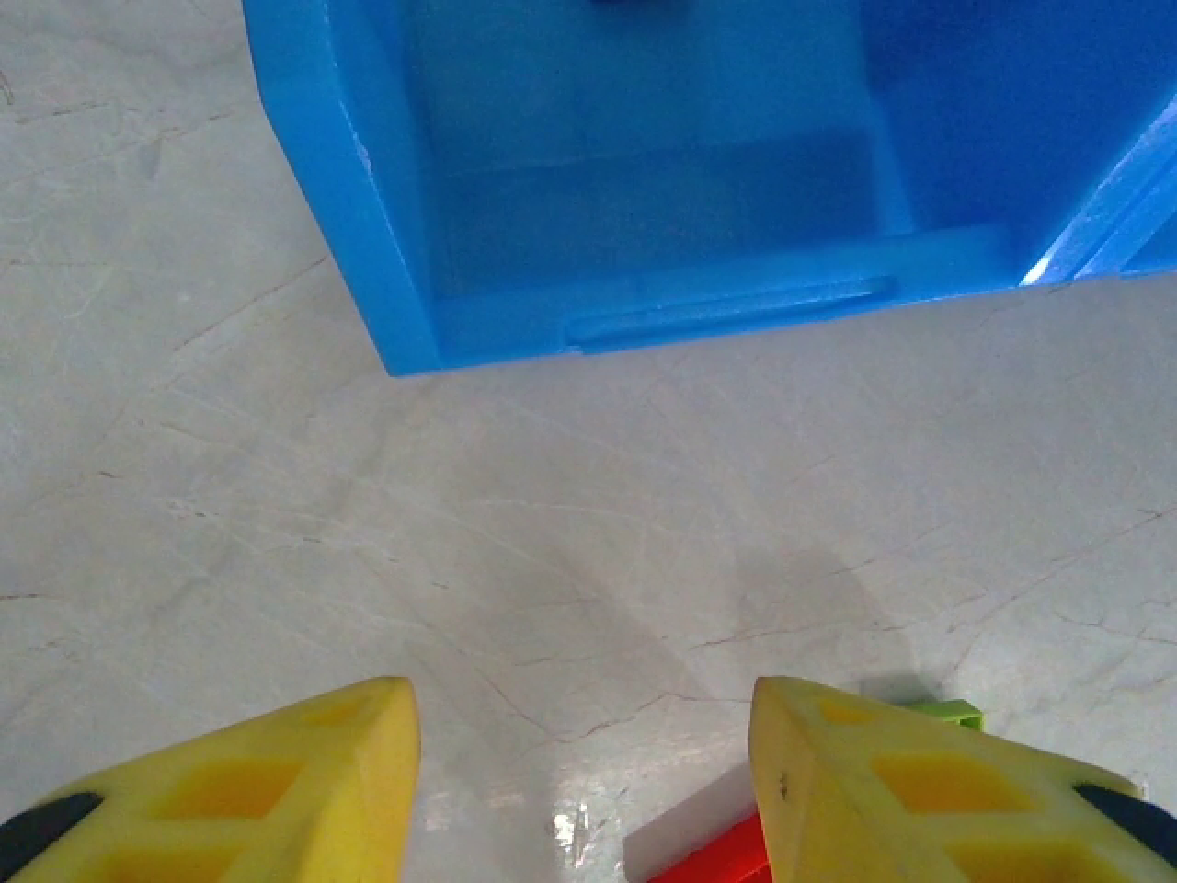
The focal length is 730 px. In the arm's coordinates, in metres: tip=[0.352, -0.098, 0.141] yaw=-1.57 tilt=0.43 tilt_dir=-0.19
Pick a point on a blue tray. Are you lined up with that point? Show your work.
Blue tray: at (537, 175)
Where the gripper would land: (544, 551)
Offset right in the image ≈ -0.001 m
Offset up in the image ≈ 0.107 m
Image right, in the arm's axes = (cos(yaw), sin(yaw)) = (cos(-1.57), sin(-1.57)) = (0.001, -1.000)
Image up, in the arm's axes = (-sin(yaw), cos(yaw)) = (1.000, 0.001)
Move = offset right * image right + offset up * image up = -0.001 * (0.001, -1.000) + 0.107 * (1.000, 0.001) = (0.107, 0.001) m
Goal = tip + move = (0.352, -0.098) + (0.107, 0.001) = (0.459, -0.097) m
Distance to move = sqrt(0.107^2 + 0.001^2) = 0.107 m
Lined up (within 0.02 m)? 0.107 >= 0.02, so no
